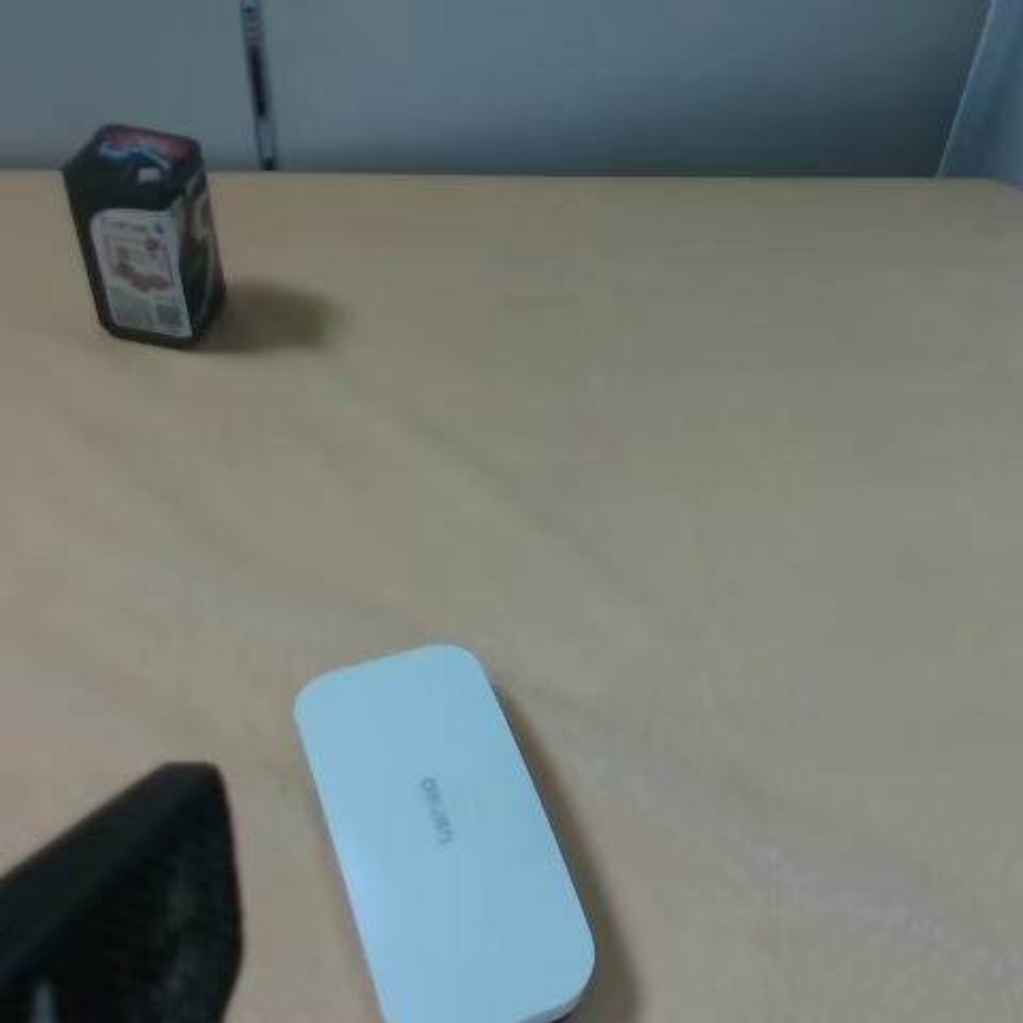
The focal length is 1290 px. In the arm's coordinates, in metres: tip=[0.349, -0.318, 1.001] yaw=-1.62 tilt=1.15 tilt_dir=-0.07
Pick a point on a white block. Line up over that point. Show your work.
White block: at (442, 834)
Going straight down, the gripper lands: below the picture
Gap right in the picture ≈ -0.051 m
Gap up in the picture ≈ 0.130 m
Picture right, in the arm's axes = (cos(yaw), sin(yaw)) = (cos(-1.62), sin(-1.62)) = (-0.049, -0.999)
Picture up, in the arm's axes = (-sin(yaw), cos(yaw)) = (0.999, -0.049)
Move = gap right × picture right + gap up × picture up = -0.051 × (-0.049, -0.999) + 0.130 × (0.999, -0.049) = (0.132, 0.045) m
Goal = tip + move = (0.349, -0.318) + (0.132, 0.045) = (0.481, -0.273) m
Distance to move = √(0.132² + 0.045²) = 0.139 m
Lined up to begin with (within 0.02 m)? 0.139 ≥ 0.02, so no
